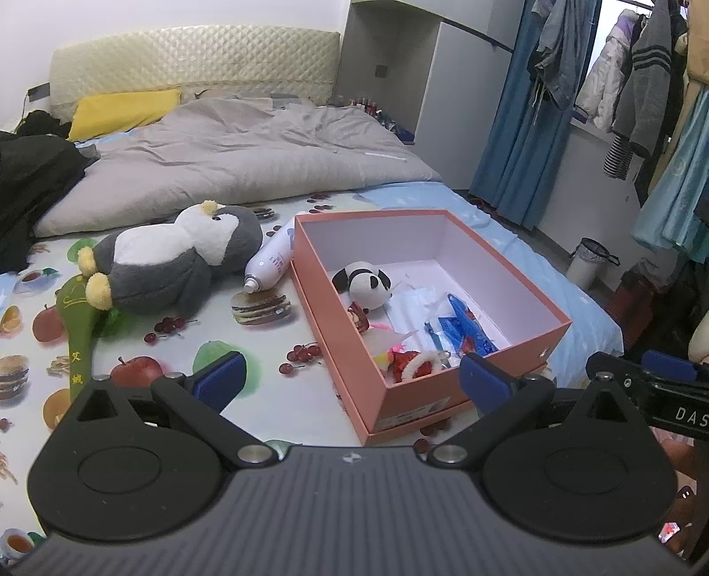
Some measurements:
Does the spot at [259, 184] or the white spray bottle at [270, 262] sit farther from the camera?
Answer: The spot at [259, 184] is further.
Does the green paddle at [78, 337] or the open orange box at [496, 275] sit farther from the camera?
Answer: The open orange box is further.
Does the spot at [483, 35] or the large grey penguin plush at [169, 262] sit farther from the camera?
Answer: The spot at [483, 35] is further.
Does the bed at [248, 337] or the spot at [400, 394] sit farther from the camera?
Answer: The bed at [248, 337] is further.
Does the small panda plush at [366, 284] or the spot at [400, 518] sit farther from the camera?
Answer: The small panda plush at [366, 284] is further.
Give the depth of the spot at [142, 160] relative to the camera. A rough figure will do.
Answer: Depth: 78cm.
